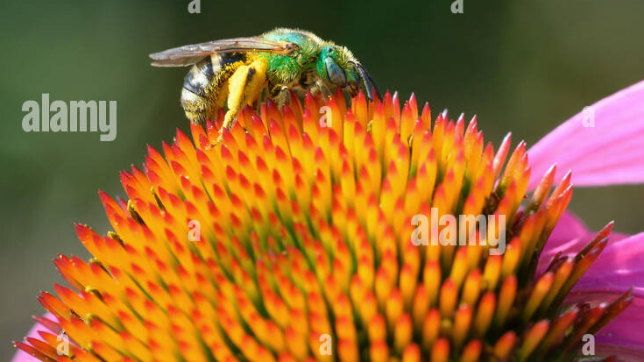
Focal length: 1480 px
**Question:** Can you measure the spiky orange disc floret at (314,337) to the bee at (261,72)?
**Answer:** 1.0 inches

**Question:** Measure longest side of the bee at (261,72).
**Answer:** 0.5 inches

